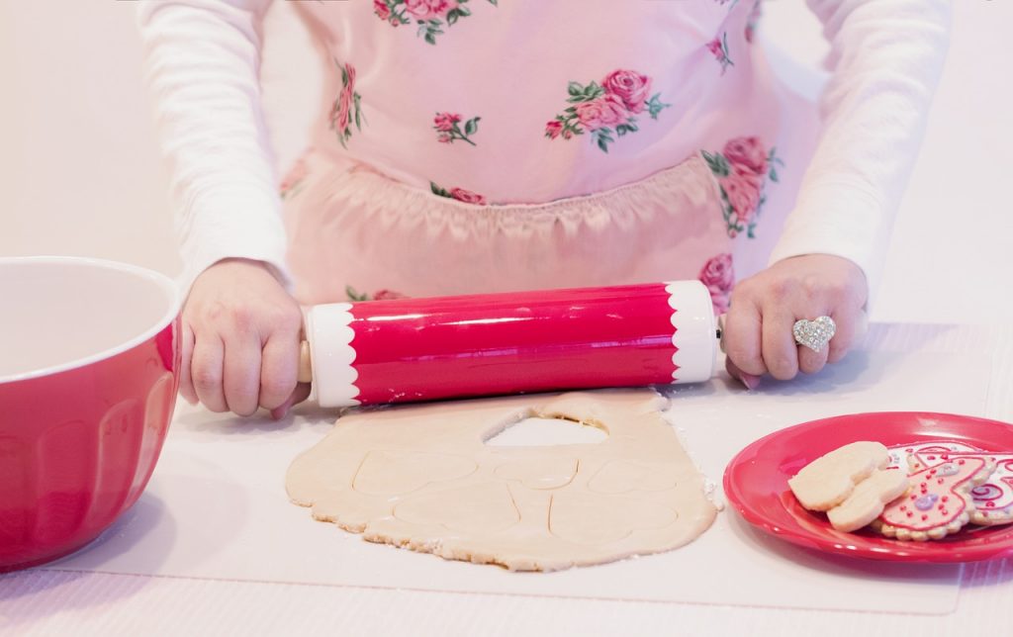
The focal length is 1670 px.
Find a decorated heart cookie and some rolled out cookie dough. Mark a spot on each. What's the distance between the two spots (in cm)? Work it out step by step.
Decorated heart cookie: at (935, 500), depth ≈ 81.7 cm
Rolled out cookie dough: at (508, 484), depth ≈ 91.1 cm
Gap across the image ≈ 20.9 cm
Depth gap = 91.1 − 81.7 = 9.4 cm
Distance = √(gap across the image² + depth gap²) = √(20.9² + 9.4²) = 22.9 cm
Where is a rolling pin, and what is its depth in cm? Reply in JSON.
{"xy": [508, 344], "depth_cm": 102.1}
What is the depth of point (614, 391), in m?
1.041
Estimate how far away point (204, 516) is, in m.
0.900
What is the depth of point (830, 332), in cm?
103.9
